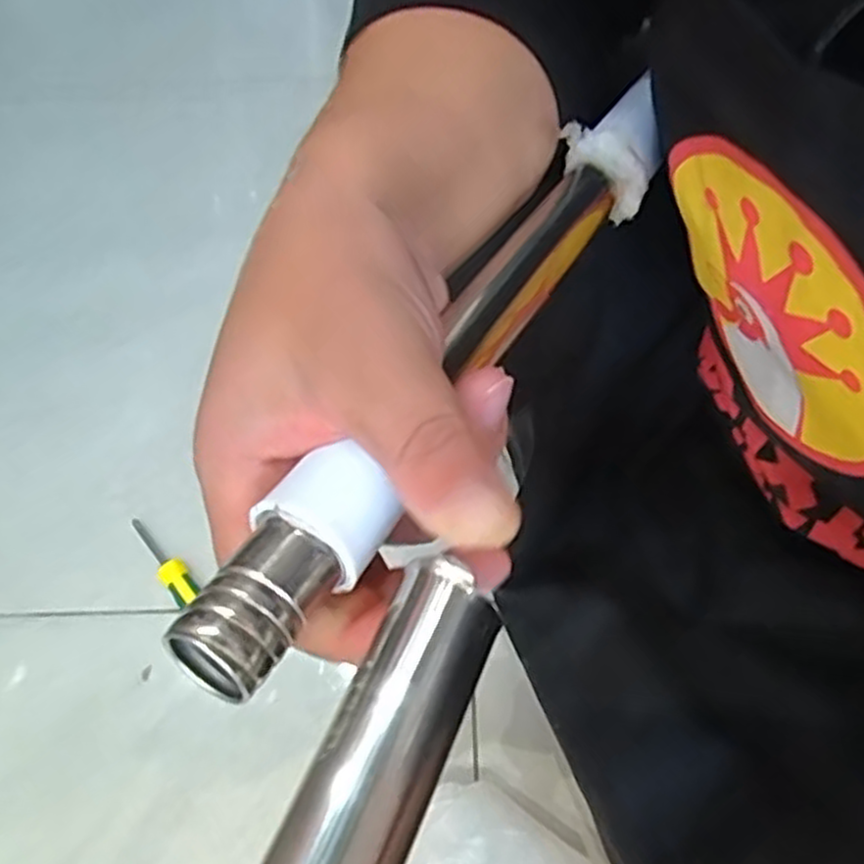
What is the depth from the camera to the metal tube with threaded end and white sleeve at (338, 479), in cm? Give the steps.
Edges: (654, 123), (194, 679)
Real size across the view ≈ 20.2 cm
Apparent size = √((654 - 194)² + (679 - 123)²) = 722 px
Focal length ≈ 770 px
Distance from the camera = focal length · real size / apparent size = 770 · 20.2 / 722 = 21.5 cm
